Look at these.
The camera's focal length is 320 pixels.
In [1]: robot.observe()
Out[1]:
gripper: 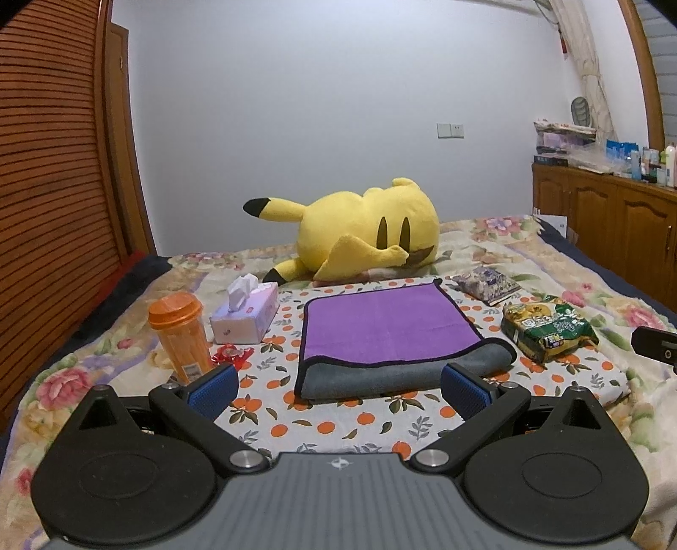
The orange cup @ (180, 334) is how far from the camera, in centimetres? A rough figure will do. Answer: About 39 cm.
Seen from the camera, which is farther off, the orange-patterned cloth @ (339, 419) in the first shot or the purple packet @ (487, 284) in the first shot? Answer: The purple packet.
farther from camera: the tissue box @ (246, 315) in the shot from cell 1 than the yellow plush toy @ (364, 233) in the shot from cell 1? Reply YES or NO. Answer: NO.
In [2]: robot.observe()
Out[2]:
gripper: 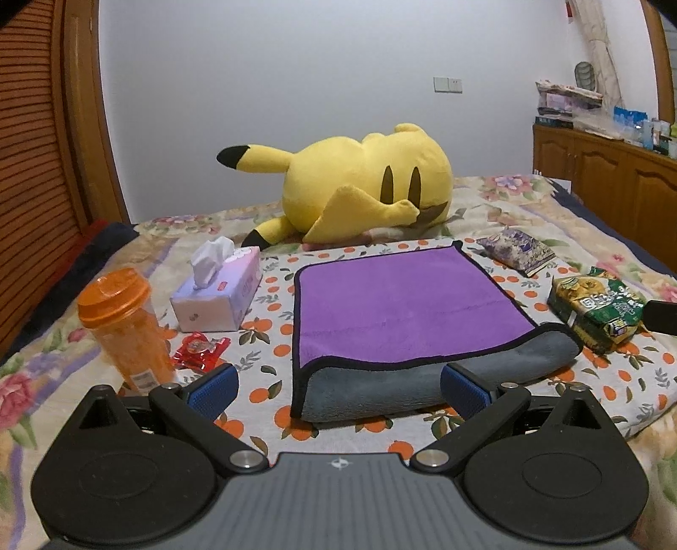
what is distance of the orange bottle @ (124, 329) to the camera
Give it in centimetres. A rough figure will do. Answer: About 24 cm.
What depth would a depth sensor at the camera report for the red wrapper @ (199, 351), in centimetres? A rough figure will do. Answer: About 34 cm.
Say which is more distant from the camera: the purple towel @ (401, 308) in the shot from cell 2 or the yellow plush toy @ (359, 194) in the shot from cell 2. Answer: The yellow plush toy.
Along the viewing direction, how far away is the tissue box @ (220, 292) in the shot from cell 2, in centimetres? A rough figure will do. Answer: About 38 cm.
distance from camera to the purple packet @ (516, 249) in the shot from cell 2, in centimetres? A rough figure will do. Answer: About 48 cm.
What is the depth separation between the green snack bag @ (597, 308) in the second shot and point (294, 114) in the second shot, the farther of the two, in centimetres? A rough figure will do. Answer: About 119 cm.
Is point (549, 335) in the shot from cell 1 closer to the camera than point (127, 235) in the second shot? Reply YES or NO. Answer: YES.
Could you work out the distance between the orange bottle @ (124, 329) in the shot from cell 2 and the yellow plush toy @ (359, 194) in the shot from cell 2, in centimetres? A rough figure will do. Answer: About 45 cm.
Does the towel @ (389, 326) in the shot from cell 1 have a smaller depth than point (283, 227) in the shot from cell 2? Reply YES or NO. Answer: YES.
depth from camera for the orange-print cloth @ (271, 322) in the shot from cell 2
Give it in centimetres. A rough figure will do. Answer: About 41 cm.
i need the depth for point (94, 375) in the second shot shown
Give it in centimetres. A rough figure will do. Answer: About 34 cm.
